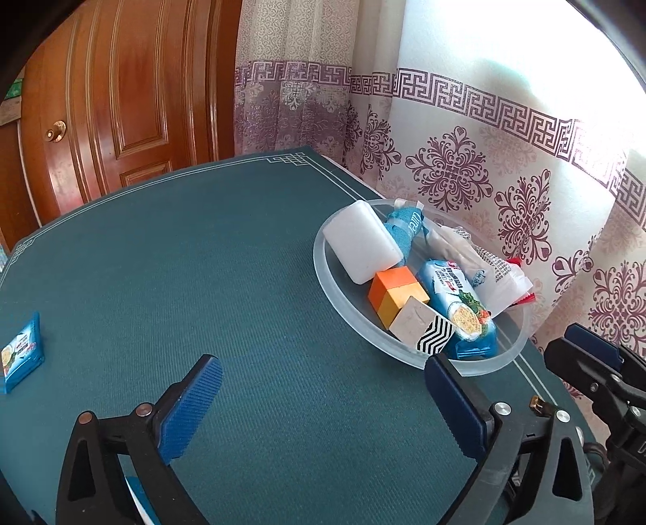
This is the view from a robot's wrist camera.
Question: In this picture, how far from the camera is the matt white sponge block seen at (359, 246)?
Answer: 7.7 inches

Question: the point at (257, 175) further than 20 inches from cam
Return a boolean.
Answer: False

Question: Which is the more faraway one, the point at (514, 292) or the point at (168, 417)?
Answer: The point at (514, 292)

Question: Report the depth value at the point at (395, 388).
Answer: 6.4 inches

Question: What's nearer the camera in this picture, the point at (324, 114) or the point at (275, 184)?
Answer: The point at (275, 184)

